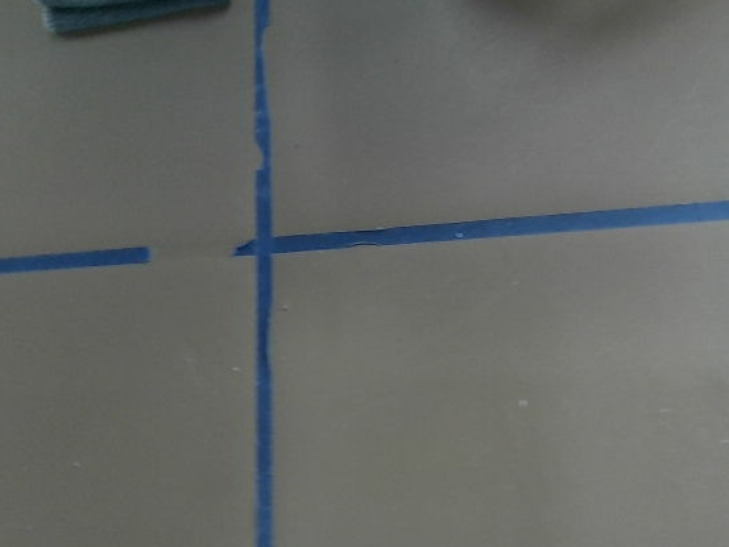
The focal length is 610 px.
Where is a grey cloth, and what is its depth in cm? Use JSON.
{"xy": [129, 7], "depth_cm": 37.6}
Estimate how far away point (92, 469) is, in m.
0.361
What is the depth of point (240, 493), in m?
0.345
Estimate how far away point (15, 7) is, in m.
0.394
